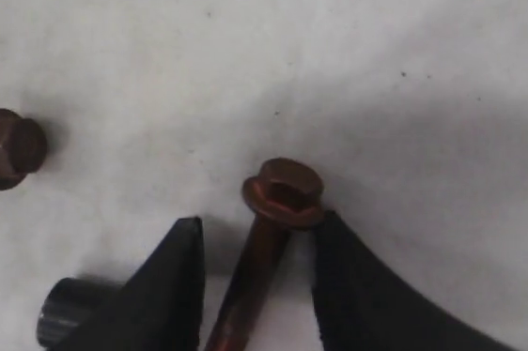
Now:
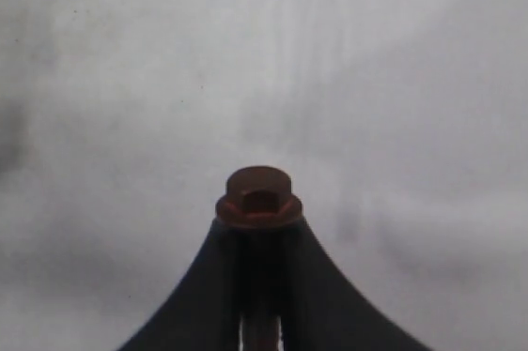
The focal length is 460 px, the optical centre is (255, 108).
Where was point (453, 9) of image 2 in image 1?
out of view
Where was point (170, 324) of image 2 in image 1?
on the gripper
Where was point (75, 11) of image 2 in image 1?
[407, 81]
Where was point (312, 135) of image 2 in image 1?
out of view
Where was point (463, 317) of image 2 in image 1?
out of view
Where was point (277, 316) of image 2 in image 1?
on the gripper
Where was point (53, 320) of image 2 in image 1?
out of view
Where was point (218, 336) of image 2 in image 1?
on the gripper
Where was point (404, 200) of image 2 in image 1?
out of view
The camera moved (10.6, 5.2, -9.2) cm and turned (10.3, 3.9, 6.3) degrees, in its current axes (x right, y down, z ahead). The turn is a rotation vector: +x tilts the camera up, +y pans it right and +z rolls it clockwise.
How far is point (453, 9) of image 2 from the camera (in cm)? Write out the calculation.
Same point in image 1: out of view, so can't triangulate
Depth ≈ 19.4 cm
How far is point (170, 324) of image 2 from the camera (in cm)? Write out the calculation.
Same point in image 1: it moves with the camera, so can't triangulate
Depth ≈ 7.3 cm
